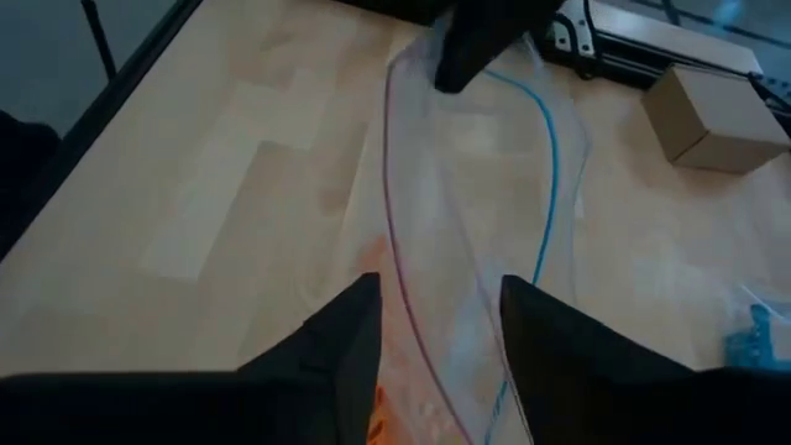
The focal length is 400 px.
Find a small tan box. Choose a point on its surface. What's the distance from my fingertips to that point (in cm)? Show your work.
Where the fingertips would meet: pixel (439, 292), depth ≈ 10.9 cm
Small tan box: pixel (721, 134), depth ≈ 40.4 cm
Ahead = object depth − fingertip depth = 40.4 − 10.9 = 29.5 cm
Right of the fingertips ≈ 31.7 cm
Down from the fingertips ≈ -11.0 cm
Distance = √(ahead² + right² + down²) = √(29.5² + 31.7² + (-11.0)²) = 44.7 cm
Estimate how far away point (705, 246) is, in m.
0.387
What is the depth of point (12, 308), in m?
0.242
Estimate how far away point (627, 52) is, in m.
0.509
